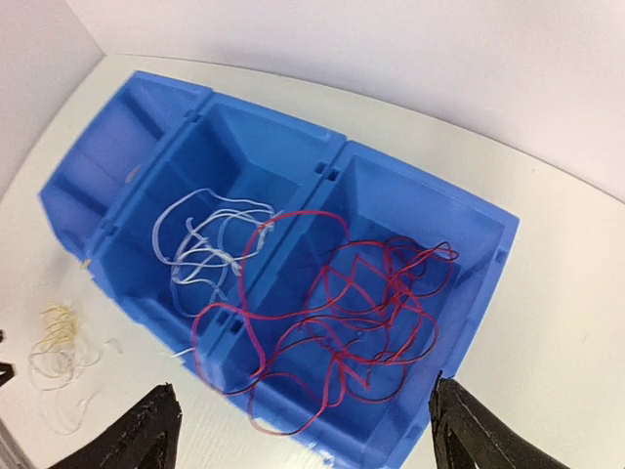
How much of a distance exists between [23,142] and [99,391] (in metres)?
0.550

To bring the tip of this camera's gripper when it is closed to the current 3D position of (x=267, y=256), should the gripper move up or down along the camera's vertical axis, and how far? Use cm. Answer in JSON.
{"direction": "up", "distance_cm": 3.7}

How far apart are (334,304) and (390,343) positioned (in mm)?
67

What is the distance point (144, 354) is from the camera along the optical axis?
0.340m

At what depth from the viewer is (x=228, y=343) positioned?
223 mm

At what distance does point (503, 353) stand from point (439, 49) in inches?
12.62

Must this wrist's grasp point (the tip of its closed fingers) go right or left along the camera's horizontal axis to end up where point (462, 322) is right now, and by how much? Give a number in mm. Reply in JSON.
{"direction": "right", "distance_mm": 110}

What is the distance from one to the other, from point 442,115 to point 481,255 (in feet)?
0.679

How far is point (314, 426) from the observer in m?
0.253

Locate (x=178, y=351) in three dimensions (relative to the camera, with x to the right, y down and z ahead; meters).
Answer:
(-0.117, 0.106, 0.281)

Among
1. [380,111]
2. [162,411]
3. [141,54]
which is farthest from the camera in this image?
[141,54]

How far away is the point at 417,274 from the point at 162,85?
1.126 feet

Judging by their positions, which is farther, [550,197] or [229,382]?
[550,197]

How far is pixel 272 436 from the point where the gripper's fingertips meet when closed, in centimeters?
24.9

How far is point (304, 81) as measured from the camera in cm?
44.8

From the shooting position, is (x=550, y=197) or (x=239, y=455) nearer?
(x=239, y=455)

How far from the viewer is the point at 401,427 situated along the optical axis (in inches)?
7.75

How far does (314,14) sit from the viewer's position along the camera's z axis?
33.0 cm

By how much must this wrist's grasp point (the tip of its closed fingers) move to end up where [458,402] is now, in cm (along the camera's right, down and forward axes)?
(4.1, -0.8, -1.8)

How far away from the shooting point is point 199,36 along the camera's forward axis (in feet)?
1.460

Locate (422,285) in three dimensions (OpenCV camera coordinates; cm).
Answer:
(11.7, 5.1, 32.1)

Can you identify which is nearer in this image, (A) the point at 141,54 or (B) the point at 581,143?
(B) the point at 581,143

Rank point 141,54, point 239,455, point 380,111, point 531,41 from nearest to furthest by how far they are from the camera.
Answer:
point 531,41, point 239,455, point 380,111, point 141,54

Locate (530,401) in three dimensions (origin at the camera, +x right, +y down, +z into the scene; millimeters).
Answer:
(229, 169, 260)

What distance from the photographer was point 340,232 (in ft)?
1.088

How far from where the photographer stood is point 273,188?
38.6cm

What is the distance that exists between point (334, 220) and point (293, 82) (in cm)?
26.0
